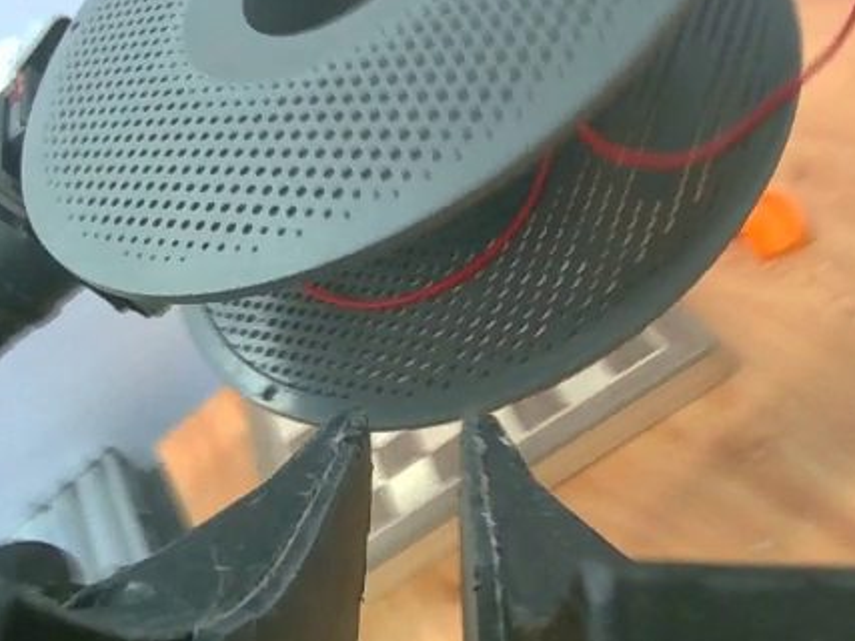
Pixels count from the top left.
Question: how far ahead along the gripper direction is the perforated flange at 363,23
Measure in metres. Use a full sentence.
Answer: Only counting the approach direction, the perforated flange at 363,23 is forward of the fingertip plane by 0.09 metres.

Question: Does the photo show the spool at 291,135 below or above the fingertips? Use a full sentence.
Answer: In the photo, the spool at 291,135 is above the fingertips.

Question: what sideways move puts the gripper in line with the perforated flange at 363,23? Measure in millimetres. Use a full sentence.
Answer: The horizontal offset in the image from the tool tip to the perforated flange at 363,23 is 11 millimetres to the left.

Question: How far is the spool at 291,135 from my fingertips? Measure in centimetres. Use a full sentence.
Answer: The gap from the gripper tips to the spool at 291,135 is around 7 centimetres.

